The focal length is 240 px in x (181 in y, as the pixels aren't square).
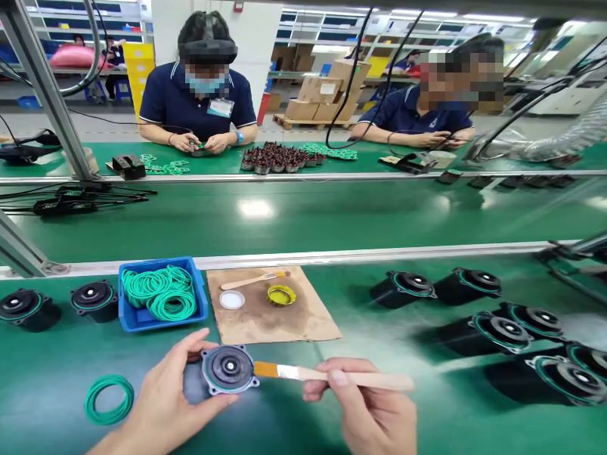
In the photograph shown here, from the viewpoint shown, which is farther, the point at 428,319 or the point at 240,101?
the point at 240,101

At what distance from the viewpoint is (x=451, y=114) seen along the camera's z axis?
152.2 centimetres

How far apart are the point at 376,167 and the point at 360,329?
2.809 feet

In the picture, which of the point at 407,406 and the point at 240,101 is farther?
the point at 240,101

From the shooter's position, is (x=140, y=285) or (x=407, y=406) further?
(x=140, y=285)

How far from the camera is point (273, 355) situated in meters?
0.34

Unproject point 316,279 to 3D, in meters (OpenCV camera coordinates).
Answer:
(0.023, 0.130, 0.489)

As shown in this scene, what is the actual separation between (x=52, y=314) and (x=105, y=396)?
16.0 centimetres

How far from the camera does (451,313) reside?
541mm

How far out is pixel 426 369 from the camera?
0.42m

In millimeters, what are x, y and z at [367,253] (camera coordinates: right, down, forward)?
(128, 80, 623)

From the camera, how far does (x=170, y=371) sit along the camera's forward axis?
193mm

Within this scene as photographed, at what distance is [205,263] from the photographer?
1.382ft

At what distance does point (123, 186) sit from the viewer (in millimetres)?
591

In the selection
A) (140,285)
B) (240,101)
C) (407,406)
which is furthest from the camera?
(240,101)

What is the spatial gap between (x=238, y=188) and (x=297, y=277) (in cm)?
48.1

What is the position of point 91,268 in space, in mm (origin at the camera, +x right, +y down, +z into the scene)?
(-371, 97, 327)

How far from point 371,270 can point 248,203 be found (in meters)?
0.50

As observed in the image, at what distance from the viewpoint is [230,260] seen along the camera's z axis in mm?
443

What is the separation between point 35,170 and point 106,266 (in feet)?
2.24

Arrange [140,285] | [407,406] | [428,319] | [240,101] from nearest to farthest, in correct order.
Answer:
1. [407,406]
2. [140,285]
3. [428,319]
4. [240,101]

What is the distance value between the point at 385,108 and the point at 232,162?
0.85 m

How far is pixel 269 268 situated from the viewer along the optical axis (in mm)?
468
